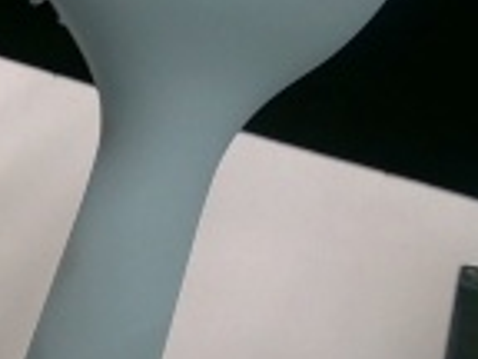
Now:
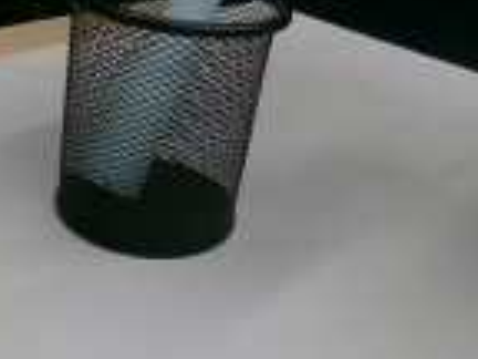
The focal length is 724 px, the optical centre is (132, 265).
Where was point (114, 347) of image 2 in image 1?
out of view
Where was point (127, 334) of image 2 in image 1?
out of view
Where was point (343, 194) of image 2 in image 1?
out of view
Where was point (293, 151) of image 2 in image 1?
out of view
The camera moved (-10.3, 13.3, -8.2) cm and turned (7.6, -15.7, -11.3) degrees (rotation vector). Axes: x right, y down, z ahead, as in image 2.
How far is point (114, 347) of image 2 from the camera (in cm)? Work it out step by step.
Same point in image 1: out of view, so can't triangulate
Depth by eye: about 25.7 cm
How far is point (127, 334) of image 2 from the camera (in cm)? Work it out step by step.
Same point in image 1: out of view, so can't triangulate
Depth by eye: about 26.5 cm
